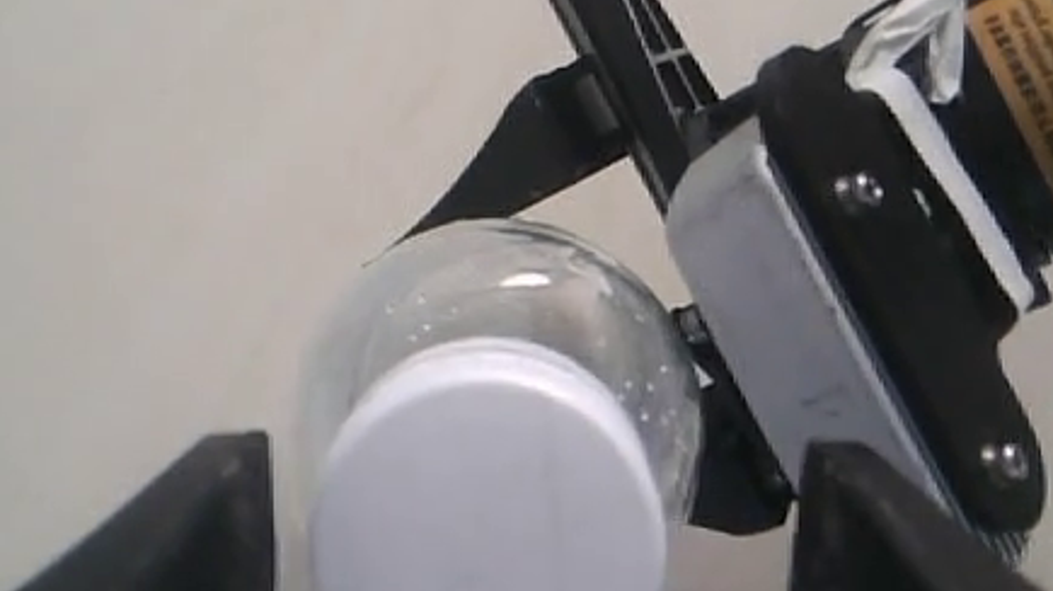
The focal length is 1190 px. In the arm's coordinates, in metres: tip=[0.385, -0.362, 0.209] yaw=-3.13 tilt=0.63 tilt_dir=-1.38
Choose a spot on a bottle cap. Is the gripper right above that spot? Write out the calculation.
Bottle cap: pixel (487, 565)
Going straight down, the gripper lands at: (555, 526)
Error right in the image ≈ -0.007 m
Error up in the image ≈ -0.004 m
Image right, in the arm's axes = (cos(yaw), sin(yaw)) = (cos(-3.13), sin(-3.13)) = (-1.000, -0.012)
Image up, in the arm's axes = (-sin(yaw), cos(yaw)) = (0.012, -1.000)
Move = error right × image right + error up × image up = -0.007 × (-1.000, -0.012) + (-0.004) × (0.012, -1.000) = (0.007, 0.004) m
Target = tip + move = (0.385, -0.362) + (0.007, 0.004) = (0.392, -0.358) m
Length of the move = √(0.007² + 0.004²) = 0.008 m
Lined up (within 0.02 m)? 0.008 < 0.02, so yes
